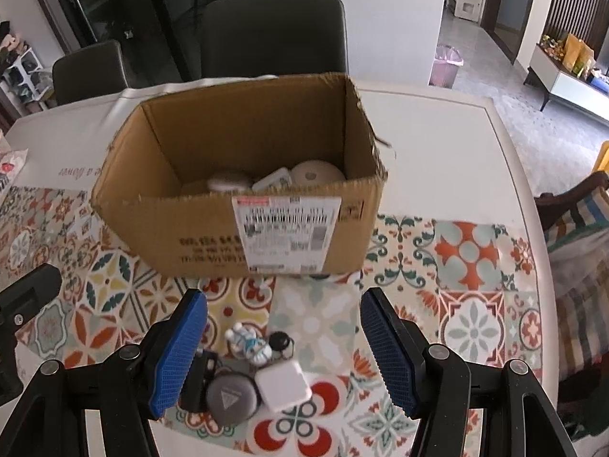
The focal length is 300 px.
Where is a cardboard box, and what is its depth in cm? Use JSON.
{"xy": [241, 195], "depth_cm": 19.3}
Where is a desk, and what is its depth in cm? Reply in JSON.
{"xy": [446, 127], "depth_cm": 41.6}
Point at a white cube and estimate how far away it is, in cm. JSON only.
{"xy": [283, 387], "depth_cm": 23.6}
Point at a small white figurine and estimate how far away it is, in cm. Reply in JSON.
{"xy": [249, 343], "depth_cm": 26.5}
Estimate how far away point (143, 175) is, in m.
0.302
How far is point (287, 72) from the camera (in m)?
0.656
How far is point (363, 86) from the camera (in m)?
0.487
